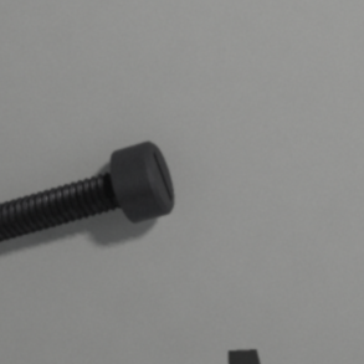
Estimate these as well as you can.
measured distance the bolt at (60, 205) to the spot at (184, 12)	6.7 centimetres
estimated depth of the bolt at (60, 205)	16.5 centimetres
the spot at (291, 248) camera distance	17.9 centimetres
